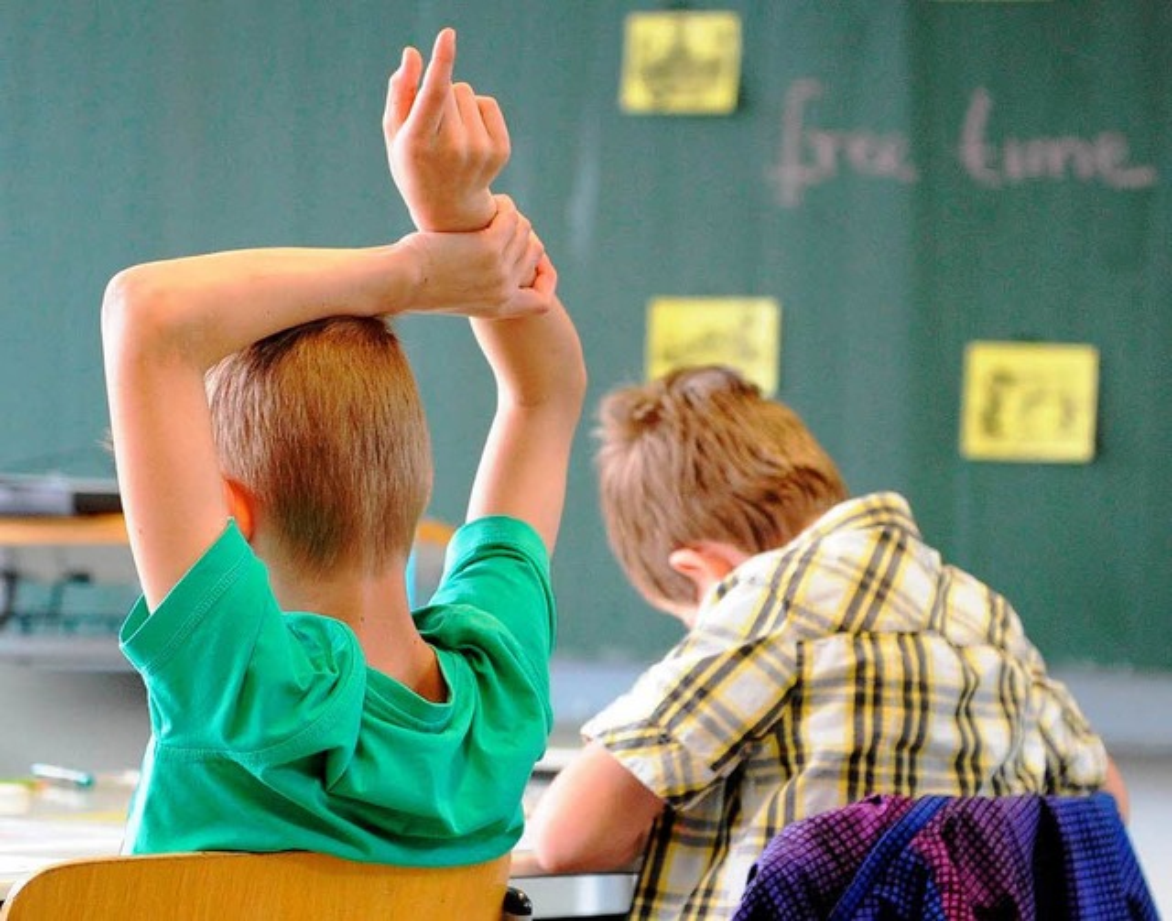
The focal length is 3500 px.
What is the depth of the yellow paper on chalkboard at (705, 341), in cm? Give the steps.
Edge pixels: (645, 346), (780, 346)
Physical span ≈ 19.4 cm
Span in the image = 780 - 645 = 135 px
Depth = focal length · physical span / span in the image = 3500 · 19.4 / 135 = 503.0 cm
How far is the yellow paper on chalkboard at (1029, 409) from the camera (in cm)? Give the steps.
Edge pixels: (961, 401), (1098, 401)
Physical span ≈ 19.5 cm
Span in the image = 1098 - 961 = 137 px
Depth = focal length · physical span / span in the image = 3500 · 19.5 / 137 = 498.2 cm
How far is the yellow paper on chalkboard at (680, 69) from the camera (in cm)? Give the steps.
Edge pixels: (621, 62), (742, 62)
Physical span ≈ 17.4 cm
Span in the image = 742 - 621 = 121 px
Depth = focal length · physical span / span in the image = 3500 · 17.4 / 121 = 503.3 cm
